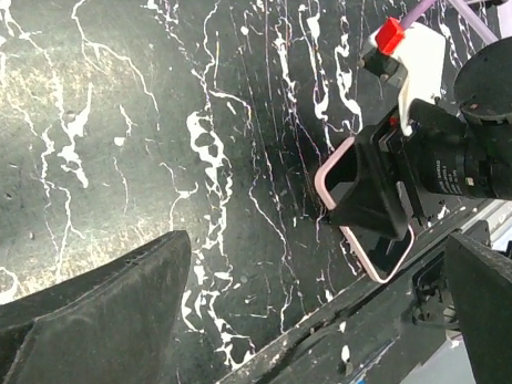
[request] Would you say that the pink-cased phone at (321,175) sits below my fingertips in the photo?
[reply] no
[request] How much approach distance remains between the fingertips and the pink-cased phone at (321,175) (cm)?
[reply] 18.3 centimeters
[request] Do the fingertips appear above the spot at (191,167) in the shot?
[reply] no
